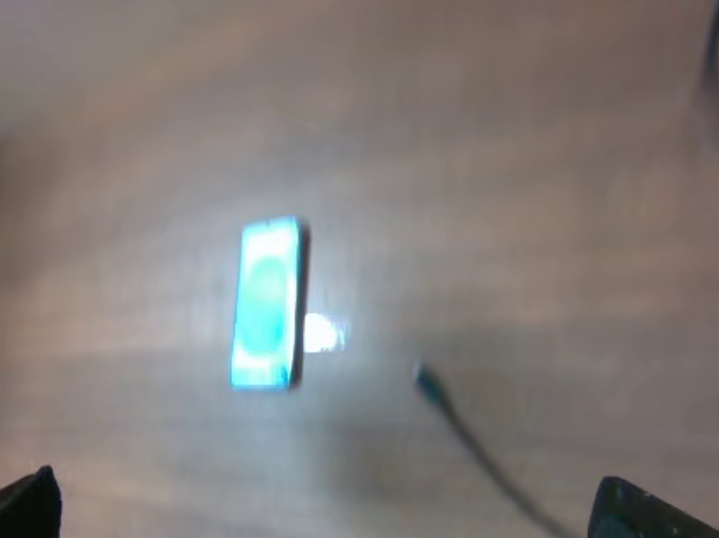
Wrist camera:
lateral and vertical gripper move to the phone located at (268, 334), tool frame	5.2 cm to the left, 15.4 cm down
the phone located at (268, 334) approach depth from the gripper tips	35.1 cm
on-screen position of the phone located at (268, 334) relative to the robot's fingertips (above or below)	above
